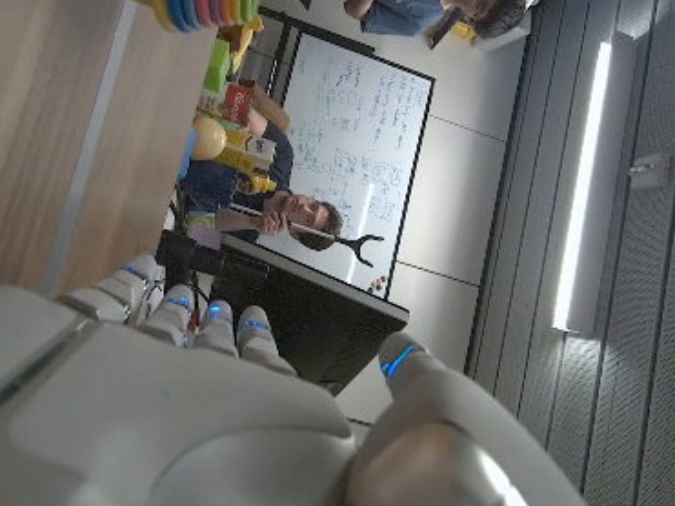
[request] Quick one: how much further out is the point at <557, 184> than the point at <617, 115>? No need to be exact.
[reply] 0.3 meters
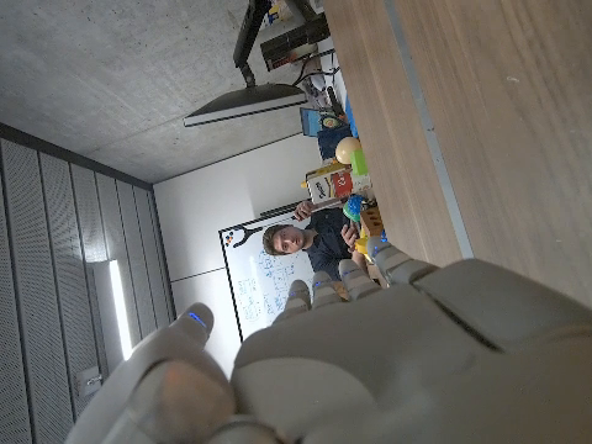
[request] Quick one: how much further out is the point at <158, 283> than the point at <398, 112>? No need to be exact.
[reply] 1.9 meters
